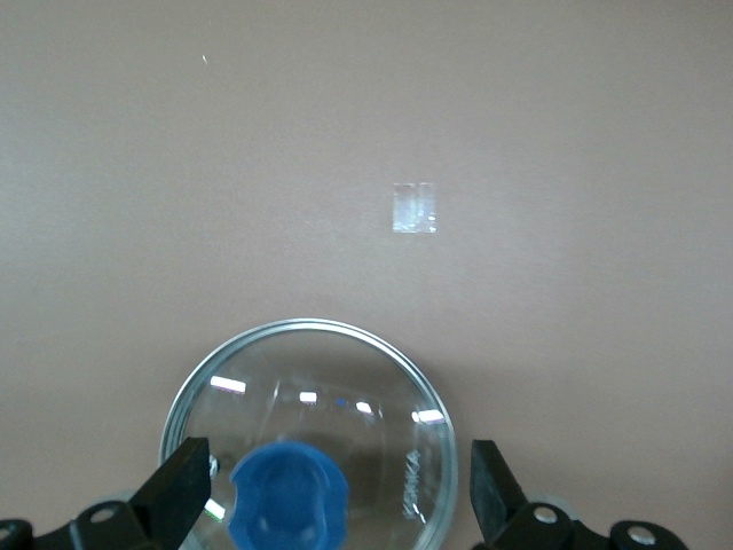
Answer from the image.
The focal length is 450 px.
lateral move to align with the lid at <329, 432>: 0.014 m left
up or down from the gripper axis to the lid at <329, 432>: down
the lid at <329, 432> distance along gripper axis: 0.093 m
